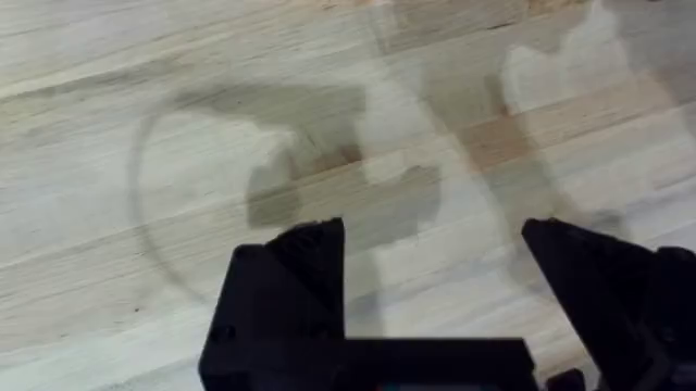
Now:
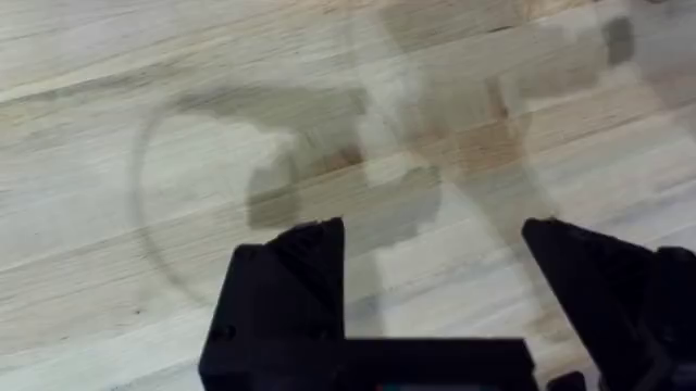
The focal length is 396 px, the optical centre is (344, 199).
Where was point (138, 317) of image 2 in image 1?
[137, 315]
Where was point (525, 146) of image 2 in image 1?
[525, 143]
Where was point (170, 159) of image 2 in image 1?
[169, 156]
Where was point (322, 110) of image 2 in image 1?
[321, 107]
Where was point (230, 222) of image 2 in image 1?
[229, 219]
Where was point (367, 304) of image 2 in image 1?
[366, 302]
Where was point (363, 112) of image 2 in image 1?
[363, 109]
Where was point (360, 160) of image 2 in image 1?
[360, 157]
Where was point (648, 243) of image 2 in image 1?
[648, 241]
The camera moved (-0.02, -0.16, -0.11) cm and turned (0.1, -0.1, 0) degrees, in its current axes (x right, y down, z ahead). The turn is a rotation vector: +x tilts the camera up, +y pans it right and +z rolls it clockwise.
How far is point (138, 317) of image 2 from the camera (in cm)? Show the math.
Match in image 1: (137, 315)
Lens distortion: small
Without the rotation = (137, 315) rotated by (-0.1, 0.1, 0) degrees = (138, 316)
Shift in y = 316 - 317 = -1 px, too small to triangulate
Depth ≈ 37.9 cm
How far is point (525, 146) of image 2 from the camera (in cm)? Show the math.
Match in image 1: (525, 143)
Lens distortion: small
Without the rotation = (525, 143) rotated by (-0.1, 0.1, 0) degrees = (526, 144)
Shift in y = 144 - 146 = -2 px, too small to triangulate
Depth ≈ 42.8 cm
